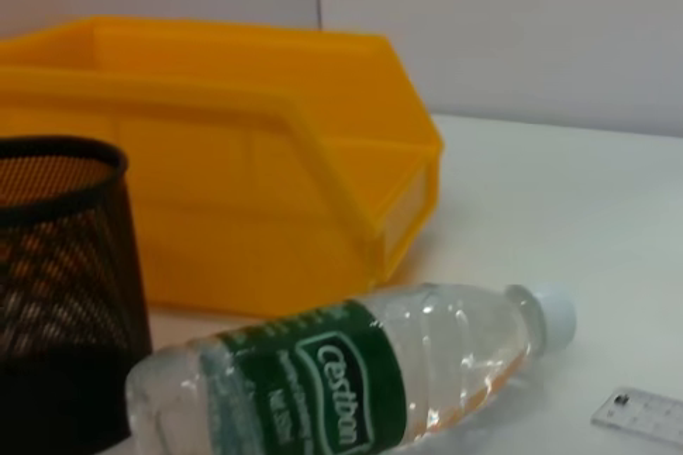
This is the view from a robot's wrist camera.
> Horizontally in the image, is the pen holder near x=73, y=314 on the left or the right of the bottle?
left
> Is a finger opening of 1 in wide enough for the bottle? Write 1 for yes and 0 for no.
0
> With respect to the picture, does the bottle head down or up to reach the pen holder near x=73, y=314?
up
